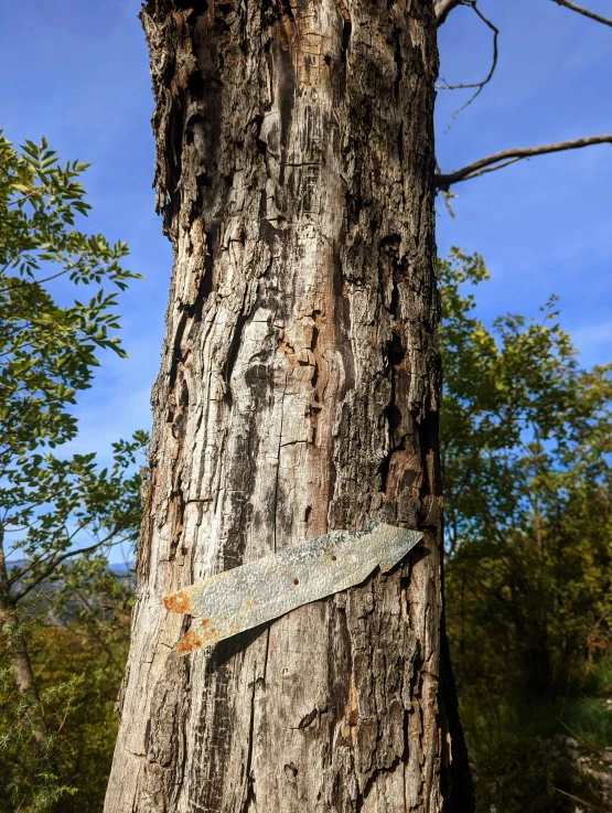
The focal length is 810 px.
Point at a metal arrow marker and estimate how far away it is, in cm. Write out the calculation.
Location: (286, 581)
Endpoints: (178, 643), (418, 531)
Apparent size = sqrt((418 - 178)^2 + (643 - 531)^2) = 265 px
Physical size: about 30.0 cm
Distance from the camera = focal length * physical size / apparent size = 810 * 30.0 / 265 = 91.7 cm
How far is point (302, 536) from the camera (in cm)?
92.6
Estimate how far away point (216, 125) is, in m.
1.094
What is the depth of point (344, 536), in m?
0.925
